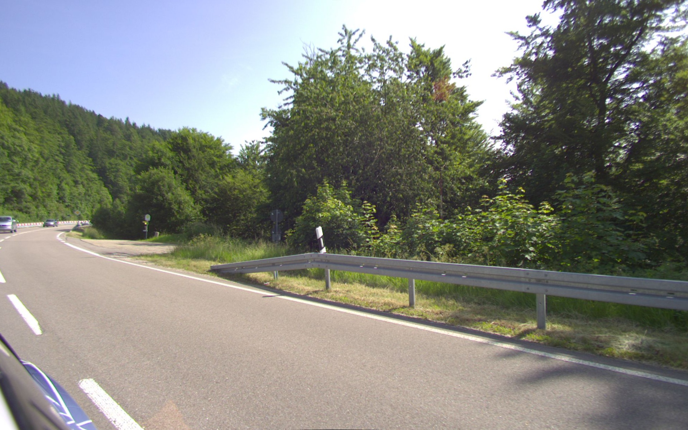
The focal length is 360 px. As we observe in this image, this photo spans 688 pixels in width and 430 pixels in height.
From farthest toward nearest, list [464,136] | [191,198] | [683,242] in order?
[191,198] → [464,136] → [683,242]

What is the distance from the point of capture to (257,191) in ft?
169

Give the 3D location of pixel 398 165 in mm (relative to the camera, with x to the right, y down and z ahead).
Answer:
(3061, -2421, 18355)

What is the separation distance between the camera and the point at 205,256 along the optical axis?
1420 centimetres

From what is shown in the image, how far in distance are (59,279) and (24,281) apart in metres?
0.75

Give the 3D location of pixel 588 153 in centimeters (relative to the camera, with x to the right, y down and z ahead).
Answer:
(1188, -280, 1702)

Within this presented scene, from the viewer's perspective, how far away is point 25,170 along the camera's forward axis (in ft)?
244

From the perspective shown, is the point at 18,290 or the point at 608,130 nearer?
the point at 18,290

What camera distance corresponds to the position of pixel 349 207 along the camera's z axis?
1218 cm

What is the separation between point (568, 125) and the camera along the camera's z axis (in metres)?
17.5

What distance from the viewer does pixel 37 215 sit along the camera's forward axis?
77.9 m

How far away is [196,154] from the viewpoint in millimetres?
52066

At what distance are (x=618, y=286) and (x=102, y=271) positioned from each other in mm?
12423

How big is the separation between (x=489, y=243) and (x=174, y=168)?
167ft

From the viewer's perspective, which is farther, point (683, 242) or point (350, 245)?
point (683, 242)

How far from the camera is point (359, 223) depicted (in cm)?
1068

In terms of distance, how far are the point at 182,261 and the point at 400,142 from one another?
46.6ft

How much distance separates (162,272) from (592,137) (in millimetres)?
18445

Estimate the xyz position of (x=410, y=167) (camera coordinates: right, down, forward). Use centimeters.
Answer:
(355, -221, 1771)

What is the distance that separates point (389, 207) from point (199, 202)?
36.4 meters

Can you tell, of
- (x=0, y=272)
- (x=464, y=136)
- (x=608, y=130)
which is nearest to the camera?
(x=0, y=272)

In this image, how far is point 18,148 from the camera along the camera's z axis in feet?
216

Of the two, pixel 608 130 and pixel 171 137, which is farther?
pixel 171 137
